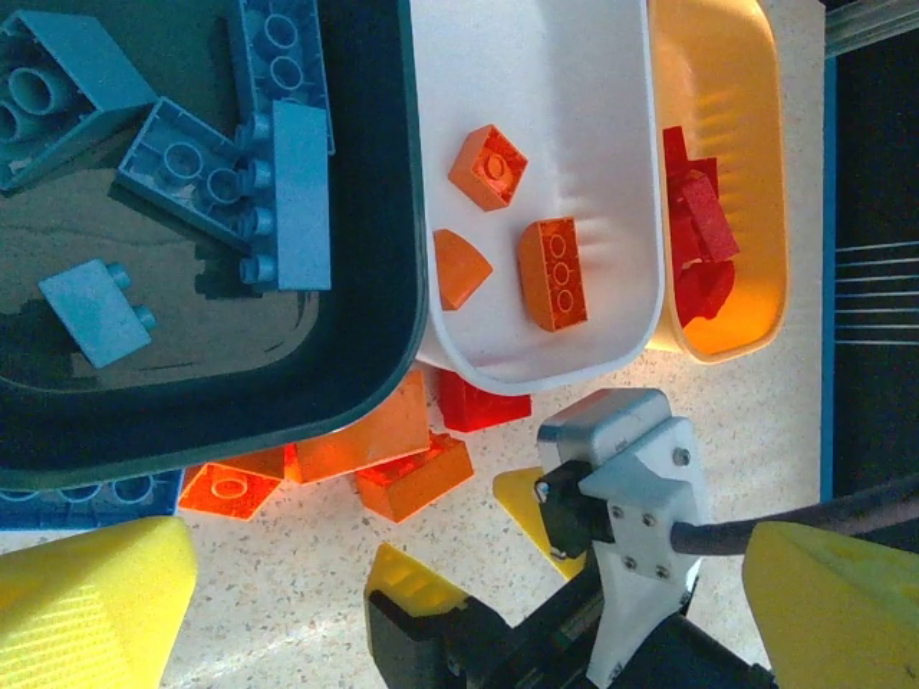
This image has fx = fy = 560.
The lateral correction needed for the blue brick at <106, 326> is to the left.
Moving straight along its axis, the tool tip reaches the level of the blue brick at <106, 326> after 93mm.
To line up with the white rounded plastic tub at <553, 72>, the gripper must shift right.
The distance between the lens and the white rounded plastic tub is 339mm.
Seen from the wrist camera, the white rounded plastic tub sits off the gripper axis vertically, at 66mm up.
